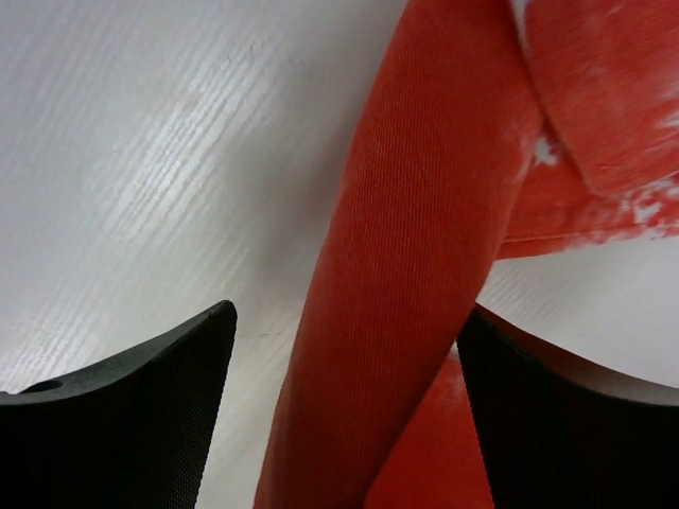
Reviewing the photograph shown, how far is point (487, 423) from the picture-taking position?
0.115 m

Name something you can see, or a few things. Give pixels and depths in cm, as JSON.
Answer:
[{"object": "trousers", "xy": [424, 212], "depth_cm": 11.2}]

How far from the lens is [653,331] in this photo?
221 mm

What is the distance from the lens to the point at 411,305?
0.369ft

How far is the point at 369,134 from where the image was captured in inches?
4.58

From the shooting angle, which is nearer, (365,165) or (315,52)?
(365,165)

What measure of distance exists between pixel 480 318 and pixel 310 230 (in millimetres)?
85

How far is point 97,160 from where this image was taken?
159 millimetres

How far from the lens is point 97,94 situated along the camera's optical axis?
0.496ft

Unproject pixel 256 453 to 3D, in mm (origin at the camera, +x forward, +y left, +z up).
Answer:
(221, 48, -105)

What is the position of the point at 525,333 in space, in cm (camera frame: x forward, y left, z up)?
(10.7, -4.7, -2.0)

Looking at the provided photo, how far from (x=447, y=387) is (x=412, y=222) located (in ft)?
0.367

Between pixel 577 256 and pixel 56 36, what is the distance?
23.2cm

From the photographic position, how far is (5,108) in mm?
150

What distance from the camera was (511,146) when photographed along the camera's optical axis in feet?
0.391

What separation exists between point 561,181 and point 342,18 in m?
0.108

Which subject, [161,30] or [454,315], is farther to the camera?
[161,30]

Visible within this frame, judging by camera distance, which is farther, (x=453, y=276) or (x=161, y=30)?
(x=161, y=30)
